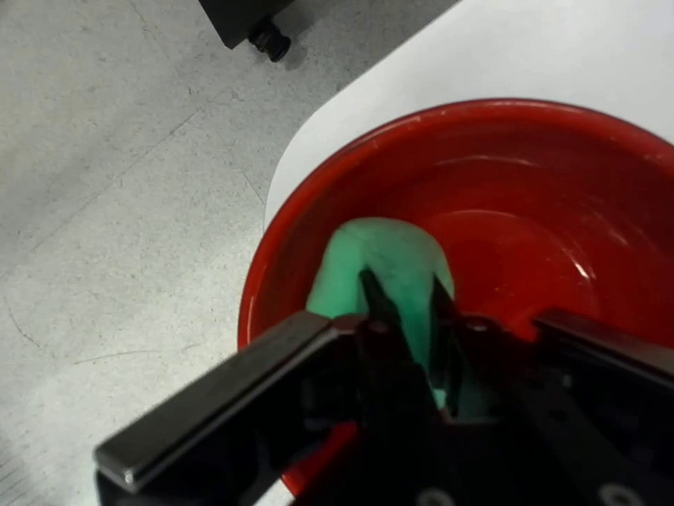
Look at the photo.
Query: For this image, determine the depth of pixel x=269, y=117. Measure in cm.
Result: Its depth is about 70.2 centimetres.
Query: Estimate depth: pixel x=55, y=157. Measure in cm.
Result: Estimated at 78.1 centimetres.
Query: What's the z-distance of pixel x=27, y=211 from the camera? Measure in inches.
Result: Somewhere near 31.7 inches.
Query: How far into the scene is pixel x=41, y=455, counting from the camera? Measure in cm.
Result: 86.3 centimetres or so.
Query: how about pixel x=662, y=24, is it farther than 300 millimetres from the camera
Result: no
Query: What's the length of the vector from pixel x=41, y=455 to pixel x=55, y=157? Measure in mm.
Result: I'd say 508 millimetres.
